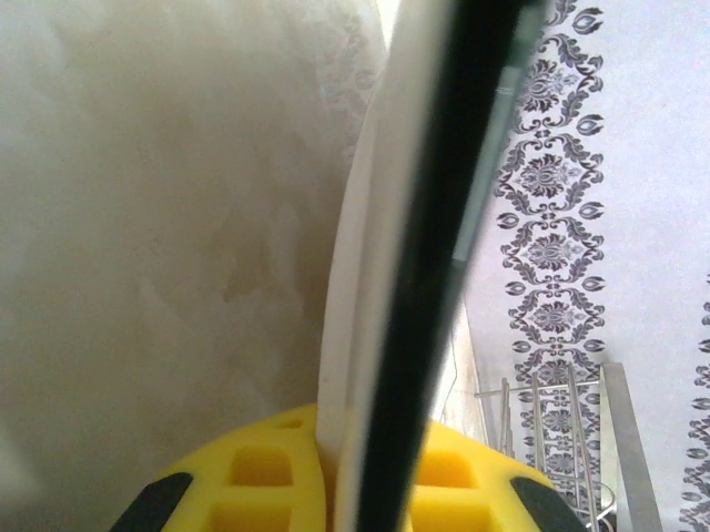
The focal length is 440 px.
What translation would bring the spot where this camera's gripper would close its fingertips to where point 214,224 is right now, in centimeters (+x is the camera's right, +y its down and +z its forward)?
(-3.1, -4.5, 0.7)

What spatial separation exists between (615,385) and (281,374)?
320 millimetres

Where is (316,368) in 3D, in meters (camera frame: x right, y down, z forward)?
(-0.010, 0.031, 0.137)

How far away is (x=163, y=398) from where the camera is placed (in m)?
0.084

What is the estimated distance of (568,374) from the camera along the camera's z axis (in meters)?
0.371

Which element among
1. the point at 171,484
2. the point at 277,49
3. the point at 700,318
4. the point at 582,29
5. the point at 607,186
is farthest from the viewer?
the point at 700,318

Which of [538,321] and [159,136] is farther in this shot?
[538,321]

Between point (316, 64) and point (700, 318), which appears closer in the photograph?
point (316, 64)

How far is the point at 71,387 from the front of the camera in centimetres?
6.8

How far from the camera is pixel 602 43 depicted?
25.0 centimetres

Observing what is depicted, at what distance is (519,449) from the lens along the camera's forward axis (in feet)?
1.410

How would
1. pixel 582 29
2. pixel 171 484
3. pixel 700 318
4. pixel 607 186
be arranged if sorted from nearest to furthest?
1. pixel 171 484
2. pixel 582 29
3. pixel 607 186
4. pixel 700 318

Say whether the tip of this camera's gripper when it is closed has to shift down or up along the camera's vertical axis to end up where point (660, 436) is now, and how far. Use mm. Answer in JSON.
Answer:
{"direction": "down", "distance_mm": 110}

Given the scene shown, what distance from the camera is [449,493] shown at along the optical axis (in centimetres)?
5.9

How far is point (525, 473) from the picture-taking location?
0.065 m

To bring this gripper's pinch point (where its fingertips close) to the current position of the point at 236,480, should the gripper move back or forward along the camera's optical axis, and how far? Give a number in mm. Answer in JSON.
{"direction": "back", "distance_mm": 29}

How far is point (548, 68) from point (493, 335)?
0.695 feet

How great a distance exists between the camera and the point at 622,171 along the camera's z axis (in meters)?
0.280

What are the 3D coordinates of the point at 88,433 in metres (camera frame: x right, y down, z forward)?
(-0.042, 0.027, 0.070)

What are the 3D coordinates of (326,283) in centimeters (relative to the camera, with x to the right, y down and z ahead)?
(-0.7, 0.5, 14.8)

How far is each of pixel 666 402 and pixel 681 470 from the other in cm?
8.3

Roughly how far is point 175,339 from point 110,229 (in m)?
0.025

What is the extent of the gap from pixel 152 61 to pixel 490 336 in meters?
0.348

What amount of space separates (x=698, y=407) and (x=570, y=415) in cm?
9.4

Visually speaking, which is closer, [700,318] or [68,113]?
[68,113]

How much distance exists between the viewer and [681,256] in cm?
29.5

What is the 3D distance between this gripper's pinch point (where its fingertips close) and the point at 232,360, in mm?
32
